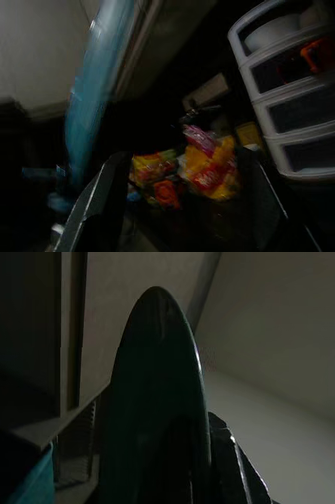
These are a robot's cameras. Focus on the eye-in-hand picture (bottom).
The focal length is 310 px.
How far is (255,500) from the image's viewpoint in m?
0.067

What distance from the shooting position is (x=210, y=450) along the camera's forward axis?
7.6cm

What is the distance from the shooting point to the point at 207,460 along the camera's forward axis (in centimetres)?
7.4

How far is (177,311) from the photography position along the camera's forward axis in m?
0.111

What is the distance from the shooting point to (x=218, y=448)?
0.077m

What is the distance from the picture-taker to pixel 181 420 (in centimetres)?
8.4

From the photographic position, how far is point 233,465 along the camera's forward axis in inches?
2.82

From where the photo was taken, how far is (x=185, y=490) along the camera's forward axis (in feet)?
0.225
